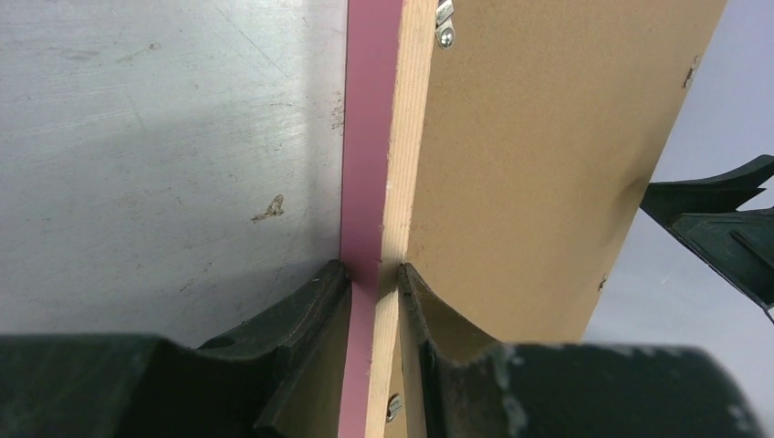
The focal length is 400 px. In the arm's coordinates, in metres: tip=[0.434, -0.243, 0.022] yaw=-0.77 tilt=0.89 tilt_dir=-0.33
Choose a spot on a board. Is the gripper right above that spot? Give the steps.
Board: at (529, 165)
Spot straight below the gripper: (371, 268)
Offset right in the picture ≈ 0.110 m
Offset up in the picture ≈ 0.010 m
Picture right, in the arm's axes = (cos(yaw), sin(yaw)) = (cos(-0.77), sin(-0.77)) = (0.718, -0.696)
Picture up, in the arm's axes = (-sin(yaw), cos(yaw)) = (0.696, 0.718)
Move = offset right × picture right + offset up × picture up = 0.110 × (0.718, -0.696) + 0.010 × (0.696, 0.718) = (0.086, -0.069) m
New position = tip + move = (0.434, -0.243) + (0.086, -0.069) = (0.520, -0.312) m
Length of the move = √(0.086² + (-0.069)²) = 0.110 m
Lined up (within 0.02 m)? 0.110 ≥ 0.02, so no
